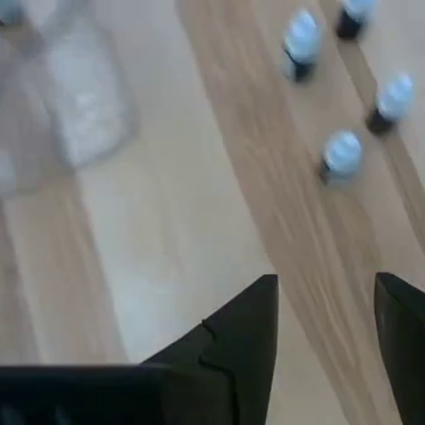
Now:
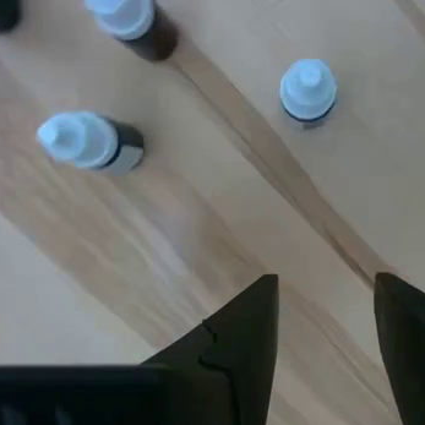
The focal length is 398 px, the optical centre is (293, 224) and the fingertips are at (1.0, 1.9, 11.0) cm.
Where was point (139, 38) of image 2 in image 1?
[385, 117]
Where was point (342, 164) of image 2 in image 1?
out of view
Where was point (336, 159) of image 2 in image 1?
out of view
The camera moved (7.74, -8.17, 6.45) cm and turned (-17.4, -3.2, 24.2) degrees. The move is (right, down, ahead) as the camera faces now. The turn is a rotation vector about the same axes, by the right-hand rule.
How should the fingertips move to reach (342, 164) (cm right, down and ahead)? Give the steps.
In image 1: out of view, so can't triangulate
Depth by eye ≈ 16.0 cm
Right of the camera = (x − centre x) × depth ÷ focal length = (342 − 293) × 16.0 ÷ 398 = 2.0 cm
Down from the camera = (y − centre y) × depth ÷ focal length = (164 − 224) × 16.0 ÷ 398 = -2.4 cm
From the fingertips = (right, down, depth) − fingertips = (2.0, -2.4, 16.0) − (1.0, 1.9, 11.0) = (1.0, -4.3, 5.0) cm
Between the fingers? no
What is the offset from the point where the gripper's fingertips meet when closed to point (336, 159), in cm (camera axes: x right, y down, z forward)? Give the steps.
In image 1: out of view, so can't triangulate
Depth by eye ≈ 15.9 cm
Right of the camera = (x − centre x) × depth ÷ focal length = (336 − 293) × 15.9 ÷ 398 = 1.7 cm
Down from the camera = (y − centre y) × depth ÷ focal length = (159 − 224) × 15.9 ÷ 398 = -2.6 cm
From the fingertips = (right, down, depth) − fingertips = (1.7, -2.6, 15.9) − (1.0, 1.9, 11.0) = (0.7, -4.5, 4.9) cm
Between the fingers? no
